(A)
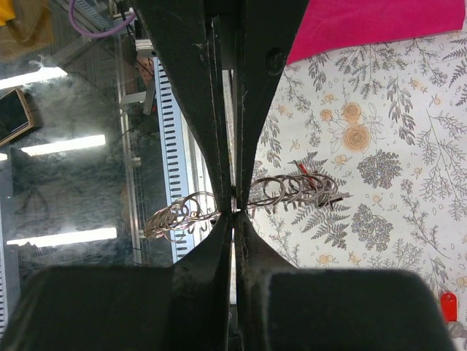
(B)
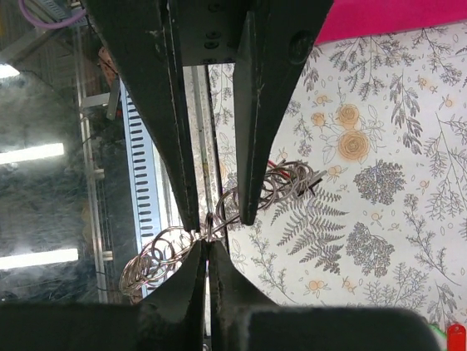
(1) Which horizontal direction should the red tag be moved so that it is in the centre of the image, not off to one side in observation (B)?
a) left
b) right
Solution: a) left
